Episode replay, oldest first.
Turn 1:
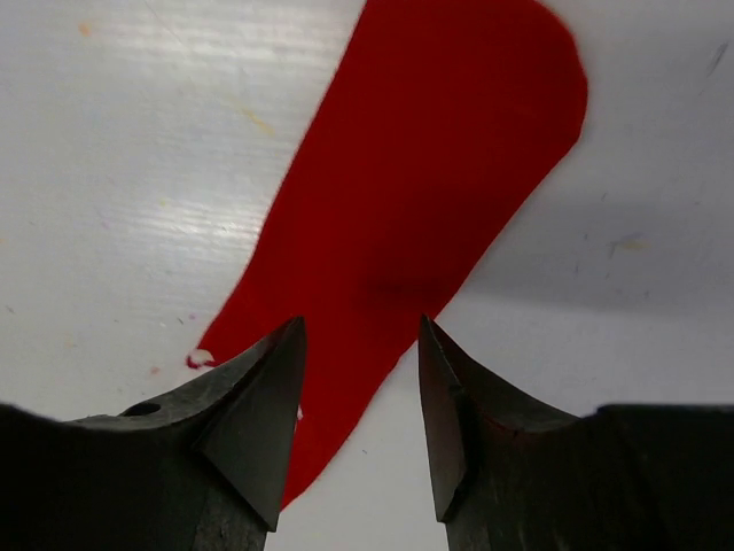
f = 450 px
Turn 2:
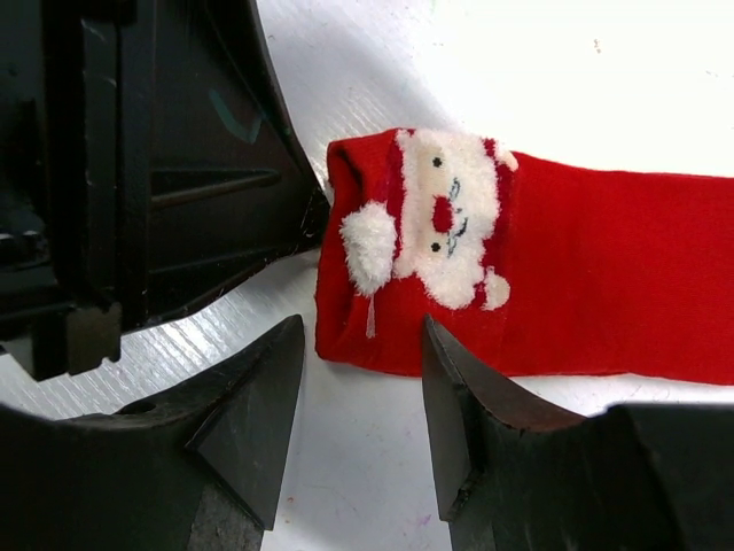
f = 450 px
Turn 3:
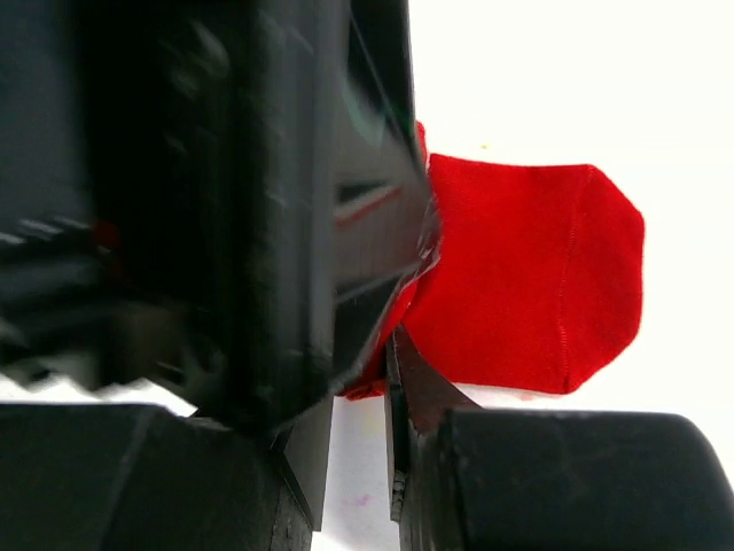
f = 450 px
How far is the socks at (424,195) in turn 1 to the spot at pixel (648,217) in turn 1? 3.2 in.
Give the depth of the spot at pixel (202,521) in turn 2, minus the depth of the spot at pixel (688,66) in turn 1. -2.9 in.
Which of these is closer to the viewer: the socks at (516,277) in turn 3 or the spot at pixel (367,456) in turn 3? The spot at pixel (367,456) in turn 3.
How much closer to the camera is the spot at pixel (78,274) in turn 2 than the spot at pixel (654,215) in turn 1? 4.0 in.
